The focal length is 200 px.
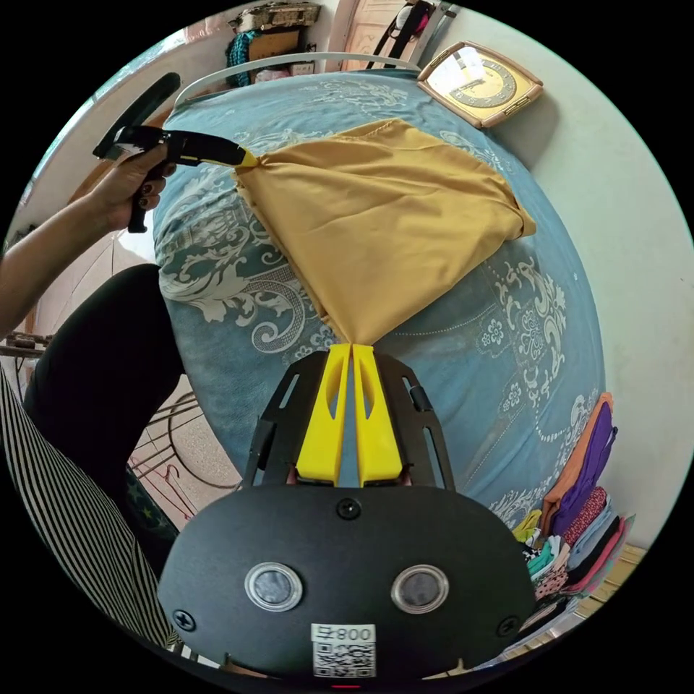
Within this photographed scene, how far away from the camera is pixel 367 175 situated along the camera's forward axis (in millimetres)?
203

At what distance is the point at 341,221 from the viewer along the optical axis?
19.0 centimetres

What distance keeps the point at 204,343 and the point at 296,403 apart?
16.8cm

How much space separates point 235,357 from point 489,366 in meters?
0.31

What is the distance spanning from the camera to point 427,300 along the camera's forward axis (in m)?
0.20

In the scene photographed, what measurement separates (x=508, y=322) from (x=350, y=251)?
244mm

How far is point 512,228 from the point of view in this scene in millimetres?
229

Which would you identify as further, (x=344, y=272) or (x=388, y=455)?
(x=344, y=272)

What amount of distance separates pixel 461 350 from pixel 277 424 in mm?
226

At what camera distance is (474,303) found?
9.11 inches

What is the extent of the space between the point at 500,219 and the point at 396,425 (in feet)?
1.18

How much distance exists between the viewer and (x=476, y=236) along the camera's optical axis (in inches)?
8.36

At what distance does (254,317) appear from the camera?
0.638 ft

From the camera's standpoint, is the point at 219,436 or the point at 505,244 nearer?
the point at 219,436

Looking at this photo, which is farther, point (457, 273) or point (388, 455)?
point (457, 273)

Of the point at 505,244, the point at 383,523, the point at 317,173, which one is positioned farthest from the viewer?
the point at 505,244

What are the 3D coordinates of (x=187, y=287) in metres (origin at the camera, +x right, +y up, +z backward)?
(-0.183, 0.073, -0.178)

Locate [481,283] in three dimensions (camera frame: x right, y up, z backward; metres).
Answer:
(0.182, 0.095, -0.235)

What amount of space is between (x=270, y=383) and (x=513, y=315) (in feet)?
1.13

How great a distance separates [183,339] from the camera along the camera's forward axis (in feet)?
0.58

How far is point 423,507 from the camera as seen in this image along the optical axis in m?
0.04

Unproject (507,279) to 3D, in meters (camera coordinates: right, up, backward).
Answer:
(0.247, 0.113, -0.245)

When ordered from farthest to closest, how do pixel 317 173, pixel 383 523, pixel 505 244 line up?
pixel 505 244
pixel 317 173
pixel 383 523
